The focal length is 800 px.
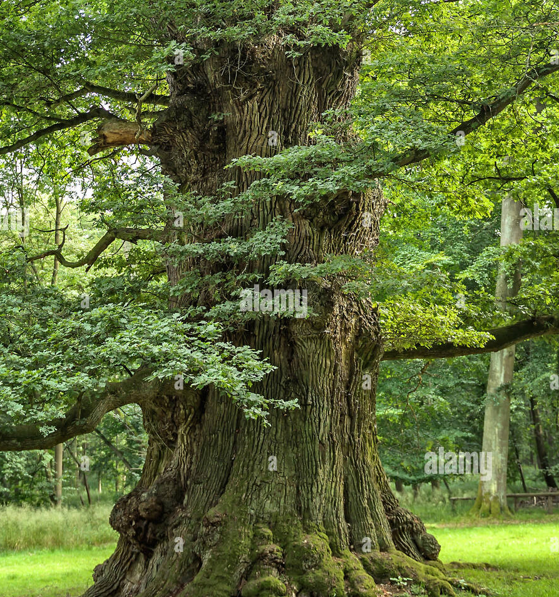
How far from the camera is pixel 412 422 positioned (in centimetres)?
1950

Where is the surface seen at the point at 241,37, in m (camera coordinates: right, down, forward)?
(-0.42, -2.95, 9.19)

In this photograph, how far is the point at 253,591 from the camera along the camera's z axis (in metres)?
8.93

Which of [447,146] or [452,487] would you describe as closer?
[447,146]

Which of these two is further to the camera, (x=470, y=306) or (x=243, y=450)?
(x=470, y=306)

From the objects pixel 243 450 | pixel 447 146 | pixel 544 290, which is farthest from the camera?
pixel 544 290

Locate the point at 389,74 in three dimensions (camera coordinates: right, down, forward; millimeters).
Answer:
(1418, -2906, 10550)

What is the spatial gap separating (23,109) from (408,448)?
16594 millimetres

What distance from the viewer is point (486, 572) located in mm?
11396

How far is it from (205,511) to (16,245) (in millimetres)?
4347

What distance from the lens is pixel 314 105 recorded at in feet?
36.2

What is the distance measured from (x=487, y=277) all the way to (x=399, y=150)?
1627 cm

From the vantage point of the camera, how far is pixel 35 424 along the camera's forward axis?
8.74 meters

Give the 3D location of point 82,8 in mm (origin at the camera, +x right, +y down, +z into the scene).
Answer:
(-2434, -3579, 10056)

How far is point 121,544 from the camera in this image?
10719 mm

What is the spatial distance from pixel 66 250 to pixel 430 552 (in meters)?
13.7

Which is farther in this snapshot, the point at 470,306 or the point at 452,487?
the point at 452,487

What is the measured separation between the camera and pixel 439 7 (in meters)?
10.5

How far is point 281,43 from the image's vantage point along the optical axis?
10184 millimetres

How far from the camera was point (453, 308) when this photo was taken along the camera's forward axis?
12.4m

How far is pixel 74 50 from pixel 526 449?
98.4 feet

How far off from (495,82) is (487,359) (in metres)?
17.3

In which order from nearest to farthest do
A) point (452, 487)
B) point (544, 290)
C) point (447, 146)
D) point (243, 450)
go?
point (447, 146), point (243, 450), point (544, 290), point (452, 487)
